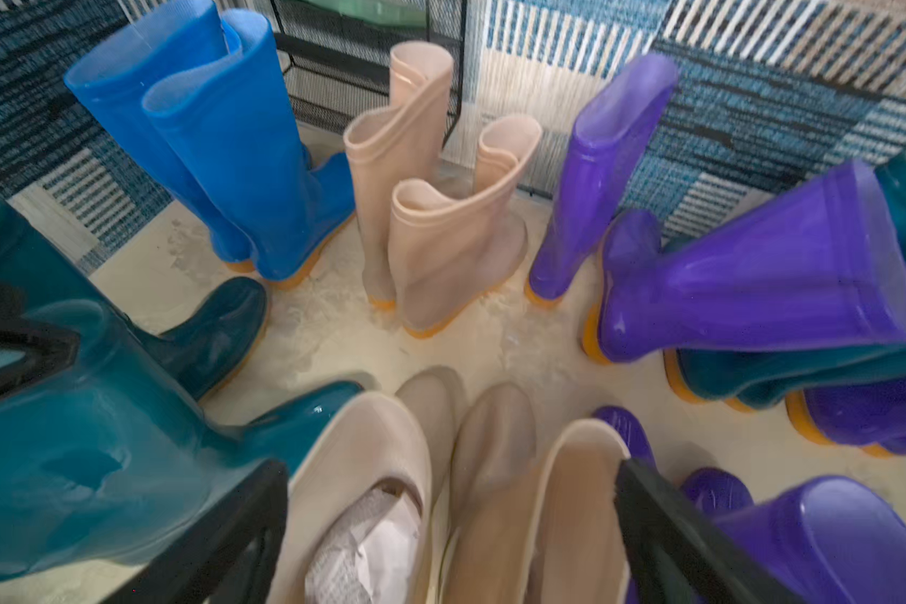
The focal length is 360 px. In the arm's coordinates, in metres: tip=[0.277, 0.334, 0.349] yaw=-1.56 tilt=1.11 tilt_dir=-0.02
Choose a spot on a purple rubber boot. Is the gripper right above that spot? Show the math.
Purple rubber boot: pixel (614, 126)
Spot straight below the gripper: (434, 550)
Offset right in the picture ≈ 0.133 m
Offset up in the picture ≈ 0.257 m
Picture right, in the arm's axes = (cos(yaw), sin(yaw)) = (cos(-1.56), sin(-1.56)) = (0.011, -1.000)
Picture up, in the arm's axes = (-sin(yaw), cos(yaw)) = (1.000, 0.011)
Move = offset right × picture right + offset up × picture up = 0.133 × (0.011, -1.000) + 0.257 × (1.000, 0.011) = (0.258, -0.130) m
Goal = tip + move = (0.277, 0.334) + (0.258, -0.130) = (0.535, 0.204) m
Length of the move = √(0.258² + (-0.130)²) = 0.289 m
Lined up (within 0.02 m)? 0.289 ≥ 0.02, so no
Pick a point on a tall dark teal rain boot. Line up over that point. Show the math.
Tall dark teal rain boot: pixel (205, 350)
Spot straight below the gripper: (434, 550)
Offset right in the picture ≈ -0.259 m
Offset up in the picture ≈ 0.164 m
Picture right, in the arm's axes = (cos(yaw), sin(yaw)) = (cos(-1.56), sin(-1.56)) = (0.011, -1.000)
Picture up, in the arm's axes = (-sin(yaw), cos(yaw)) = (1.000, 0.011)
Move = offset right × picture right + offset up × picture up = -0.259 × (0.011, -1.000) + 0.164 × (1.000, 0.011) = (0.161, 0.261) m
Goal = tip + move = (0.277, 0.334) + (0.161, 0.261) = (0.438, 0.595) m
Length of the move = √(0.161² + 0.261²) = 0.307 m
Lined up already (within 0.02 m)? 0.307 ≥ 0.02, so no
